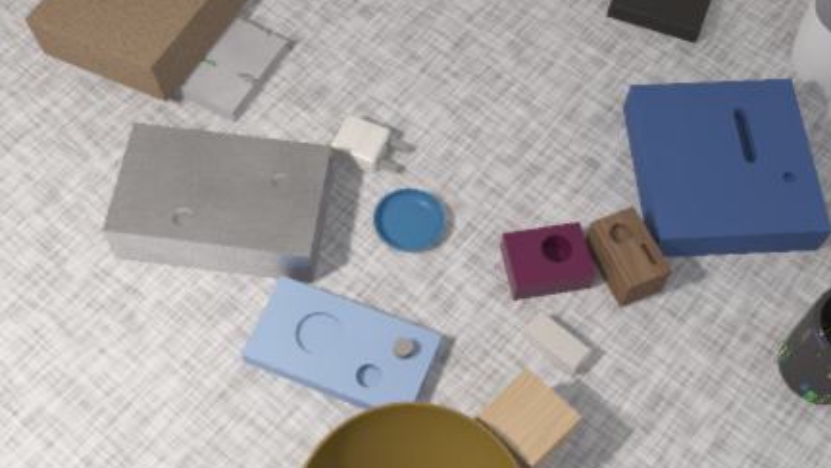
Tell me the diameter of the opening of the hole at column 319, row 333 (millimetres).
36 millimeters.
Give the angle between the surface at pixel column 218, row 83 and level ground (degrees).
0°.
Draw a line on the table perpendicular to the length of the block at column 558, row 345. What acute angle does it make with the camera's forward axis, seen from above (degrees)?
42°.
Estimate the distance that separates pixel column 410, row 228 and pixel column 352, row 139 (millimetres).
89 millimeters.
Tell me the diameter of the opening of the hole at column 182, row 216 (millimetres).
16 millimeters.
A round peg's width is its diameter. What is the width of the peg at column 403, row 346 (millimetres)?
14 millimeters.
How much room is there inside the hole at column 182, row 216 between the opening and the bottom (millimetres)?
5 millimeters.
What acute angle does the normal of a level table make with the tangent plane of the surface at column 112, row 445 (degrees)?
90°.
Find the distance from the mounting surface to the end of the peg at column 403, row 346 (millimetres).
9 millimeters.
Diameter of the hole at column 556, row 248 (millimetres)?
24 millimeters.
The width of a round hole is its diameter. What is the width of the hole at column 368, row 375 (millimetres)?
19 millimeters.
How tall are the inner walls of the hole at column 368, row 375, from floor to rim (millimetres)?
8 millimeters.
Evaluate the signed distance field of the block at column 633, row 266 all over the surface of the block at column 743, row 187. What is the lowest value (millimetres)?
7 millimeters.
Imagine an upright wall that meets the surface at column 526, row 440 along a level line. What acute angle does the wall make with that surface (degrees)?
90°.
